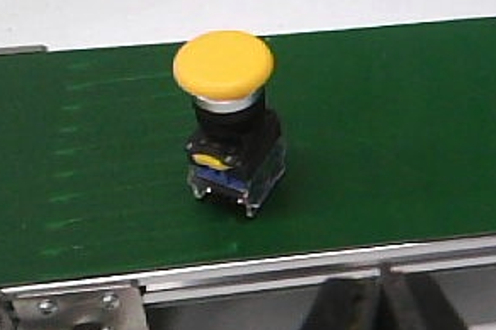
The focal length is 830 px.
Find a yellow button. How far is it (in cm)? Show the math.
Location: (223, 65)
Edge pixels: (174, 65), (272, 65)
Size in pixels = 272 − 174 = 98 px
Real size ≈ 3.8 cm
Distance = focal length × real size / size in pixels = 830 × 3.8 / 98 = 32.2 cm
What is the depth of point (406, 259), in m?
0.359
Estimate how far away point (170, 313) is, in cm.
40.7
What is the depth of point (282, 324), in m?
0.407
